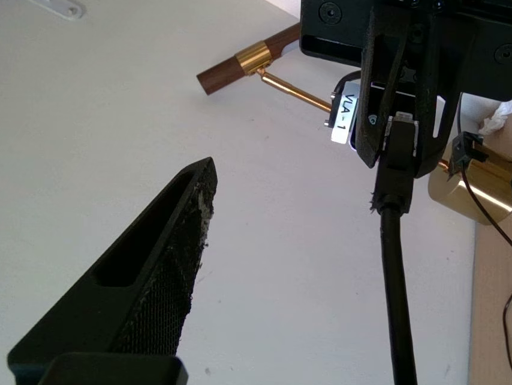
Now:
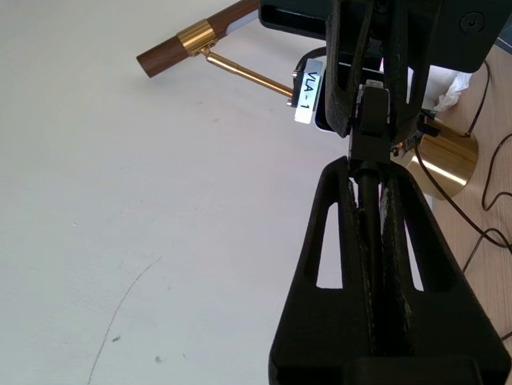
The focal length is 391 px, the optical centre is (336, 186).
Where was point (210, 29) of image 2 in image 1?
[267, 50]
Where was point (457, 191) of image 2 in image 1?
[502, 217]
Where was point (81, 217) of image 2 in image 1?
hidden
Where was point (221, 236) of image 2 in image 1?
[269, 251]
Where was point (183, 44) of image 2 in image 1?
[240, 64]
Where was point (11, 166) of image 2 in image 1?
[81, 176]
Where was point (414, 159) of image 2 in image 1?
[461, 183]
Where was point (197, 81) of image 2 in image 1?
[250, 99]
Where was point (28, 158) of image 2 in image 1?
[96, 168]
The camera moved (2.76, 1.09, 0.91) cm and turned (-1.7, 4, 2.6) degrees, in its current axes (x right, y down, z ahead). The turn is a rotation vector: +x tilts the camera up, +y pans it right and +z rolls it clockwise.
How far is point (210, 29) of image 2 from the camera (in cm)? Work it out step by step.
In image 1: (267, 50)
Lens distortion: small
Corrected for the turn = (267, 50) rotated by (1.7, -4, -2.6) degrees = (231, 39)
Shift in x = 231 - 210 = 21 px
Pixels from centre = 231 - 336 = -105 px
Depth = (focal length * move right - pixels from centre * move ahead) / shift = (391 * 2.76 - (-105) * 0.91) / 21 = (1079.16 - (-95.55)) / 21 = 1174.71 / 21 = 55.9 cm
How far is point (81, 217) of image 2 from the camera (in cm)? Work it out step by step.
In image 1: hidden, so can't triangulate
Depth by eye ≈ 44.8 cm
